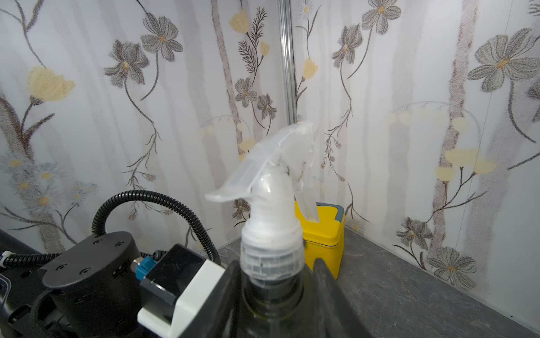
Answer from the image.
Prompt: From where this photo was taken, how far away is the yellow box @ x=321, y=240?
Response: 50.3 cm

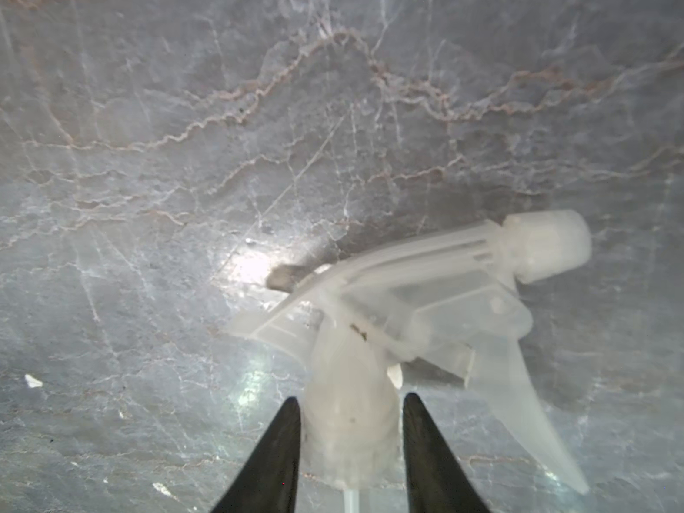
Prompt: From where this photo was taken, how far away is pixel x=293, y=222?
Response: 8.9 cm

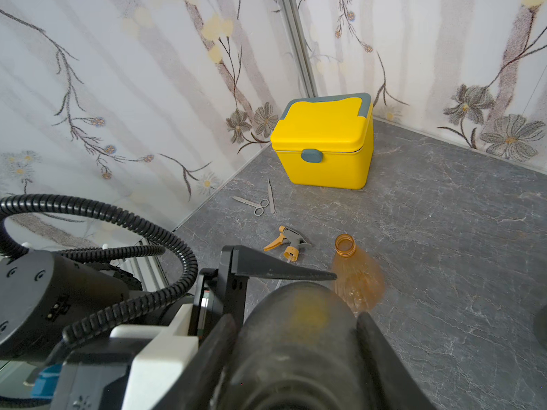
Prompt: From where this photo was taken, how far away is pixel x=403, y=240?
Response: 44.6 cm

